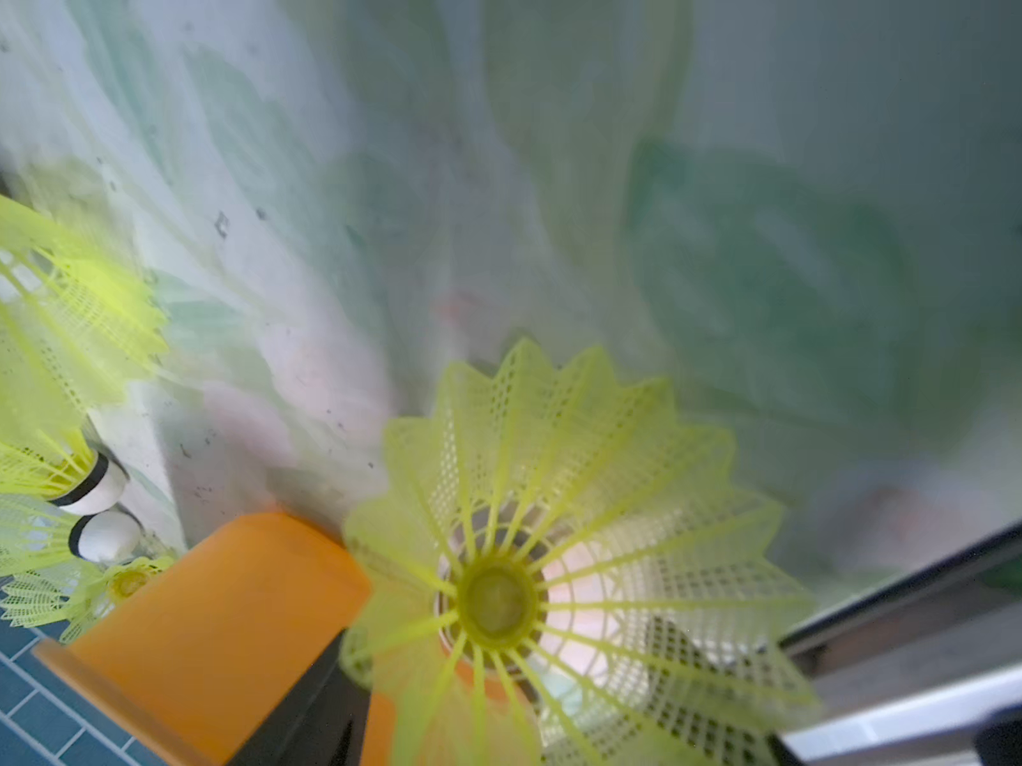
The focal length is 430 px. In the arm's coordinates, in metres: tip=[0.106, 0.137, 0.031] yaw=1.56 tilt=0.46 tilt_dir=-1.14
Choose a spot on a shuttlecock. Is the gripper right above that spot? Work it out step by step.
Shuttlecock: pixel (19, 325)
Spot straight below the gripper: (533, 547)
Offset right in the image ~ -0.151 m
Offset up in the image ~ 0.037 m
Image right, in the arm's axes = (cos(yaw), sin(yaw)) = (cos(1.56), sin(1.56)) = (0.011, 1.000)
Image up, in the arm's axes = (-sin(yaw), cos(yaw)) = (-1.000, 0.011)
Move = offset right * image right + offset up * image up = -0.151 * (0.011, 1.000) + 0.037 * (-1.000, 0.011) = (-0.039, -0.151) m
Target = tip + move = (0.106, 0.137) + (-0.039, -0.151) = (0.067, -0.014) m
Length of the move = sqrt((-0.039)**2 + (-0.151)**2) = 0.156 m
Lined up (within 0.02 m)? 0.156 >= 0.02, so no
